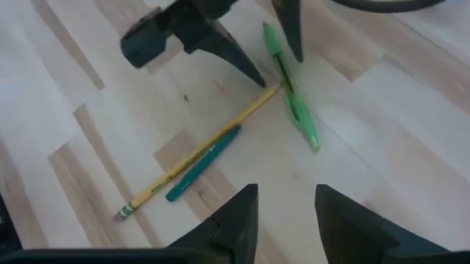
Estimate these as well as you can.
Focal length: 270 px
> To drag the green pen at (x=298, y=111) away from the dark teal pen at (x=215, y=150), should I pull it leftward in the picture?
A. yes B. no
B
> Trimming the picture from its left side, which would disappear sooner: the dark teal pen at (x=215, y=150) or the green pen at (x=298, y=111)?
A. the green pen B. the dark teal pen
B
